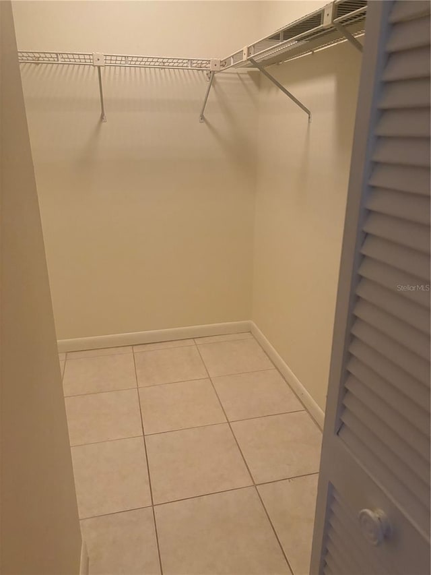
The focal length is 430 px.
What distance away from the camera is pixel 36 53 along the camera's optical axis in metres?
2.09

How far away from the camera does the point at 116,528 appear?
1575mm

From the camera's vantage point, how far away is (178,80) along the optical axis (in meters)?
2.43

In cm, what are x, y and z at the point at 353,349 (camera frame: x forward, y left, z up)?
(72, -23, -10)

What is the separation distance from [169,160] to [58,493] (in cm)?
193

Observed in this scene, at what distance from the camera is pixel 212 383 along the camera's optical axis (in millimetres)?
2451

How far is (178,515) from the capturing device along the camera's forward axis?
64.2 inches

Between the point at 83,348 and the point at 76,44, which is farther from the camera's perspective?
the point at 83,348

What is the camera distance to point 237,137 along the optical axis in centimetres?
260

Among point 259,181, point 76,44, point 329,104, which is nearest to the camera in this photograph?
point 329,104

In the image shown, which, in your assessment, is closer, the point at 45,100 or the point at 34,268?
the point at 34,268

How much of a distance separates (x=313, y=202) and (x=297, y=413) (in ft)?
3.44

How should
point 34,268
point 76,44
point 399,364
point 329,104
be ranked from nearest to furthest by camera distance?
point 399,364, point 34,268, point 329,104, point 76,44

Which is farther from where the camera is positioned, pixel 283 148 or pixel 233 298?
pixel 233 298

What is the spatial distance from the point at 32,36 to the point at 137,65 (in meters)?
0.54

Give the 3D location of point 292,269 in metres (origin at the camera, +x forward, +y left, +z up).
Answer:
(2.29, -0.41, 0.09)

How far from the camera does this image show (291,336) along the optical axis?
7.79 feet

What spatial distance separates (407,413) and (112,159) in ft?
7.35

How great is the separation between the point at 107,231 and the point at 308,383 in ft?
4.72

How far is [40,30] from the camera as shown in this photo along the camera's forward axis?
2197 millimetres

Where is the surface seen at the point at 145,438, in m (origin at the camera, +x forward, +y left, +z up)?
(2.02, 0.33, -0.70)

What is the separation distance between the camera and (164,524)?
5.23 ft

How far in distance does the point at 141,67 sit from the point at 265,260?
1273 mm
